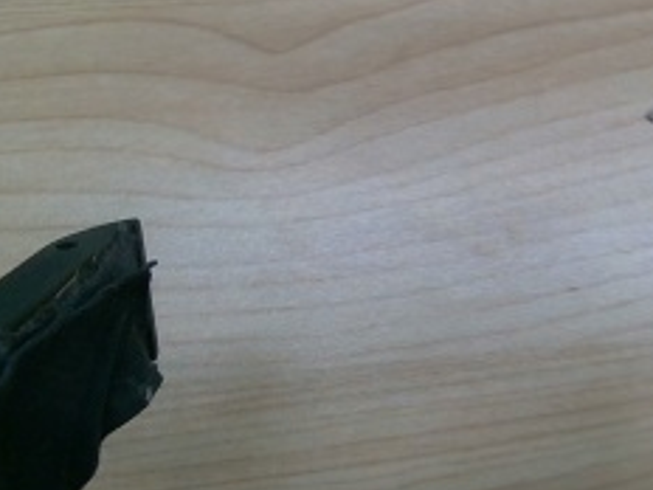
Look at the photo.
The photo places the spot at pixel 271,311 at a depth of 12 centimetres.
Between the spot at pixel 367,38 and the spot at pixel 524,457, the more distant from the lens is the spot at pixel 367,38.
The direct distance between the spot at pixel 271,311 and the spot at pixel 519,91 works out to 7 centimetres.
The spot at pixel 533,145 is at a depth of 13 centimetres.
The camera sees the spot at pixel 519,91 at a depth of 13 centimetres.
